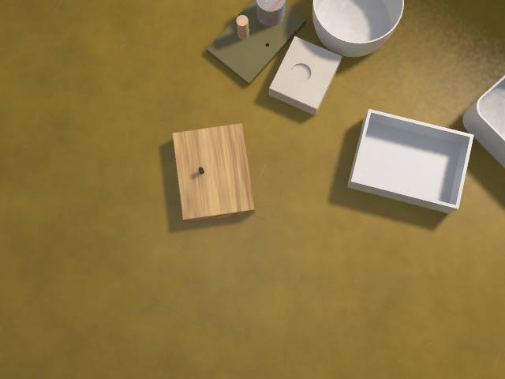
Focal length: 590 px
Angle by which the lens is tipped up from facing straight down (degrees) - 11 degrees
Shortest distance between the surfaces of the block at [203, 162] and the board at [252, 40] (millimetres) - 55 millimetres
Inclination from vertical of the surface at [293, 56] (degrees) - 90 degrees
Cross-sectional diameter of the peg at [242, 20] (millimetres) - 14 millimetres
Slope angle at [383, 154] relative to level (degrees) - 0 degrees
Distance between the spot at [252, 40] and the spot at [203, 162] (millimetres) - 171 millimetres
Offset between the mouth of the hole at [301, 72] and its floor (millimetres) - 4 millimetres
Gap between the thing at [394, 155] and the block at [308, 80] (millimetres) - 56 millimetres
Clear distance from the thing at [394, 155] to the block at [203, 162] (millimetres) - 115 millimetres
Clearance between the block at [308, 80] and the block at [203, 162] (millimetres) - 54 millimetres
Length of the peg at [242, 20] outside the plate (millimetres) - 37 millimetres
